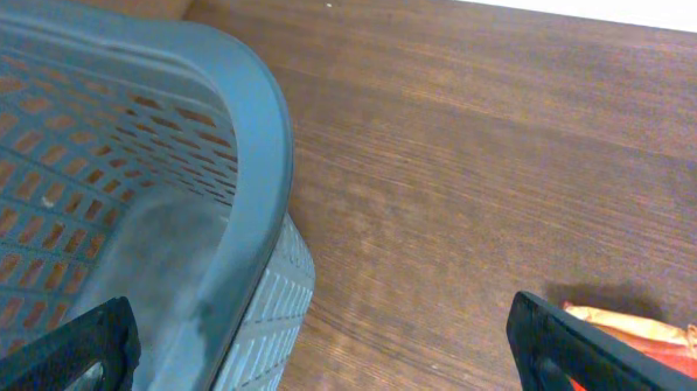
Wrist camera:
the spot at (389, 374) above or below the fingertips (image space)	below
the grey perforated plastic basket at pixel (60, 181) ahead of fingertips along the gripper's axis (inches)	9
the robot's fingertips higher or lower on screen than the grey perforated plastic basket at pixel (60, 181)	lower
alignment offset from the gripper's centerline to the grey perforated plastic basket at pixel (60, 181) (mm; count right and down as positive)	[-235, 74]
